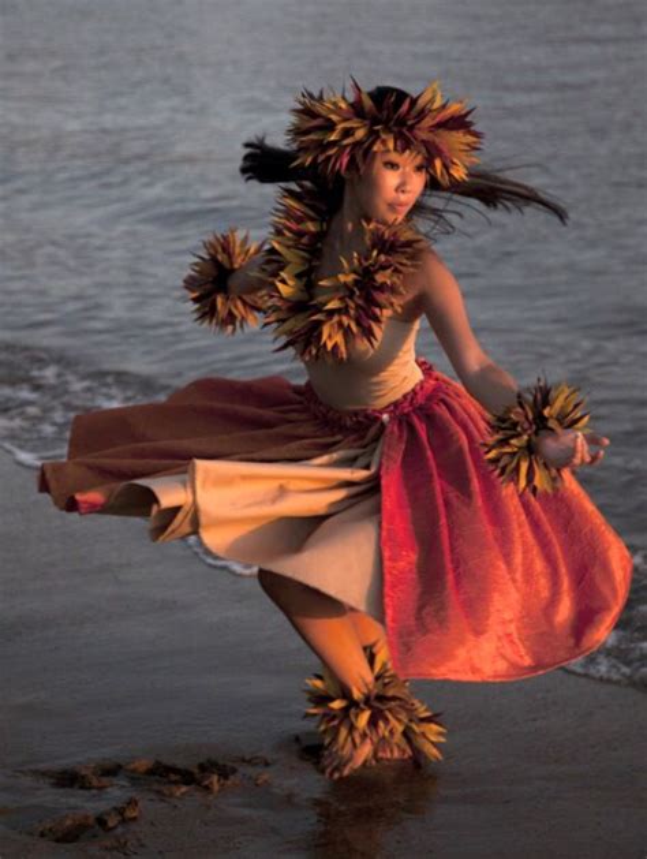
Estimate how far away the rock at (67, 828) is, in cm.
763.7
